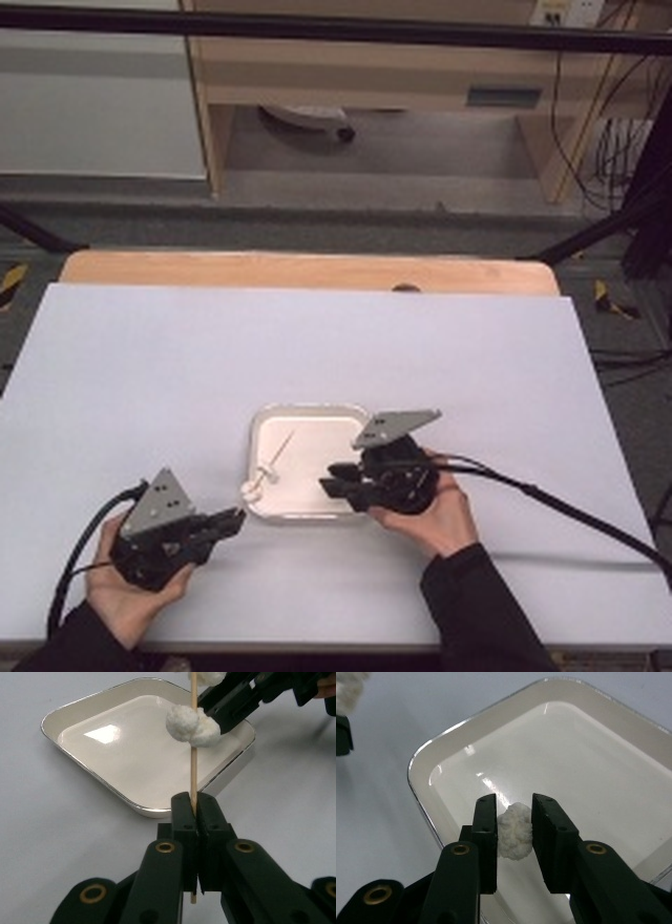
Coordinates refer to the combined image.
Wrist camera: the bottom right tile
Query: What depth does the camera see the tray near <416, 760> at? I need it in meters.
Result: The depth is 0.156 meters.
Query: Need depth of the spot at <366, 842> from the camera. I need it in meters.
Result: The depth is 0.147 meters.
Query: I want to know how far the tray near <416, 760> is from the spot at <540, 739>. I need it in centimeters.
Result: About 9.2 centimeters.
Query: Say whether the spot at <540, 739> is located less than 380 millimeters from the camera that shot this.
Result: yes
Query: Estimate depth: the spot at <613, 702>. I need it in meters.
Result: Depth: 0.163 meters.
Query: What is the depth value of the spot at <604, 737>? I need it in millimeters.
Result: Around 168 millimeters.
